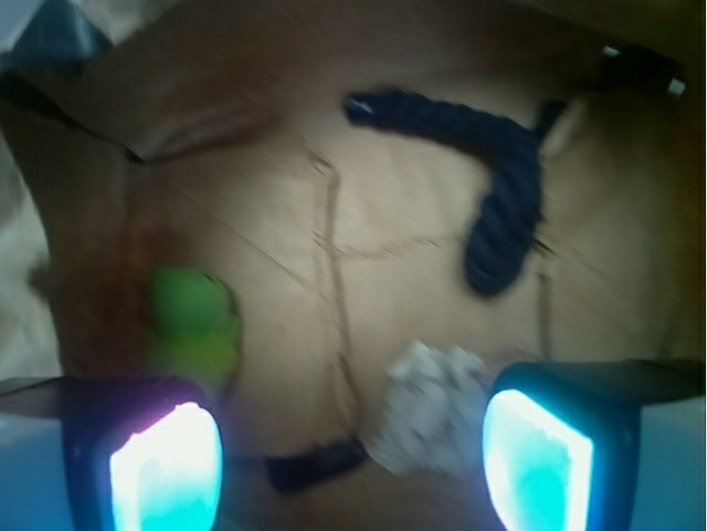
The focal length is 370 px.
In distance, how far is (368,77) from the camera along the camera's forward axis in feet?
0.569

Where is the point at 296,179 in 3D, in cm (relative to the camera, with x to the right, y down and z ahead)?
(-2.0, -4.7, 18.8)

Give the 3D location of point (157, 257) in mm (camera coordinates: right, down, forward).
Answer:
(-94, -7, 189)

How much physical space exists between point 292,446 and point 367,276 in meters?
0.091

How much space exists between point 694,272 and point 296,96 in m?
0.214

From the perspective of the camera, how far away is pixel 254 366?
0.182 metres

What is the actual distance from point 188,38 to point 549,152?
0.157m

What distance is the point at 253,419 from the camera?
7.07 inches

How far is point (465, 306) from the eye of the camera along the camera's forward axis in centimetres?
17.6

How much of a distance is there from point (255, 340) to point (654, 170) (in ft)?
0.706

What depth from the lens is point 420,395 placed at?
14.4 cm

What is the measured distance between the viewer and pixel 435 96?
17.7 centimetres

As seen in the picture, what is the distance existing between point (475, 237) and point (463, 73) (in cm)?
8.6

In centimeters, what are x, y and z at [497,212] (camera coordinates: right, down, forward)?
(6.4, -2.3, 14.3)

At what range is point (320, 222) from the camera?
0.607 ft

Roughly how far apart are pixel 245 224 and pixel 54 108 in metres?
0.093

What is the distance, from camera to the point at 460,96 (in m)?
0.177

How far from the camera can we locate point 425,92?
17.7 centimetres
